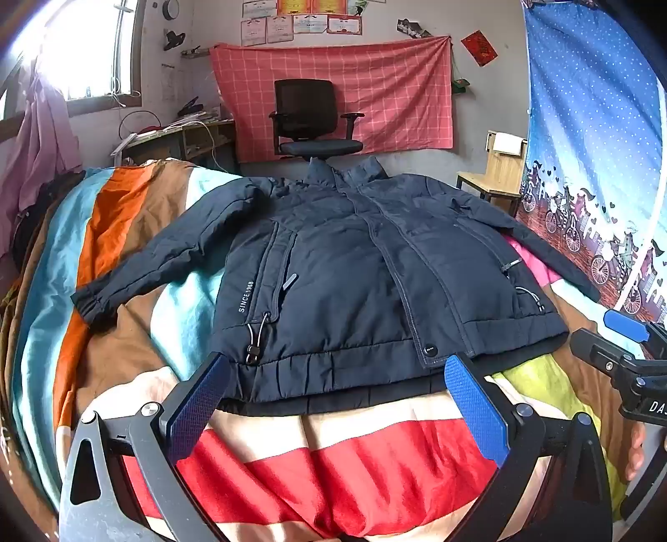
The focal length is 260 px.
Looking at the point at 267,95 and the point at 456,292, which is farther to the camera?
the point at 267,95

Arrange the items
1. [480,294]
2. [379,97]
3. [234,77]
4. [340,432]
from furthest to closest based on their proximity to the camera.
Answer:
[379,97]
[234,77]
[480,294]
[340,432]

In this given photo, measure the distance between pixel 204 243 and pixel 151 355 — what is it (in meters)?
0.22

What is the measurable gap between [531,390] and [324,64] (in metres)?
2.14

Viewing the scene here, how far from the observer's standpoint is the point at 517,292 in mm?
309

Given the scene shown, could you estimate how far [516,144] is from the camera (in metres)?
1.04

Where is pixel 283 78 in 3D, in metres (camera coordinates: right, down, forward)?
(-0.377, -1.490, 1.424)

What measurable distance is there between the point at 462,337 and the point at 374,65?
2118 millimetres

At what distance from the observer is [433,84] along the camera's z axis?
1.57 metres

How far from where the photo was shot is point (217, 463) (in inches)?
5.90

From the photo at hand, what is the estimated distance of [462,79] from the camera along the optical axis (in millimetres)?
1480

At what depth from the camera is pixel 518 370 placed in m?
0.25

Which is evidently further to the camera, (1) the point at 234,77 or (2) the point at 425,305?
(1) the point at 234,77

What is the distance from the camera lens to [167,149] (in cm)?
76.4

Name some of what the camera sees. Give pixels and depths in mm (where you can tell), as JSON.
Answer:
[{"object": "cluttered desk", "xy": [179, 138], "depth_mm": 761}, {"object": "bedspread", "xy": [333, 458], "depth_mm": 179}, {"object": "blue patterned curtain", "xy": [591, 146]}, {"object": "black office chair", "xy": [310, 121], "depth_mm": 1550}, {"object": "dark navy padded jacket", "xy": [345, 271], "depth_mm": 287}, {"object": "wooden stool", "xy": [495, 175], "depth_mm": 1313}]

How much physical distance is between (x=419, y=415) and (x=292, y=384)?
0.12 meters

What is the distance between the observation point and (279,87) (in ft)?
4.45

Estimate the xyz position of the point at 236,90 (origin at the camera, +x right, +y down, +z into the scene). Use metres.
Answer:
(-0.717, -1.398, 1.390)
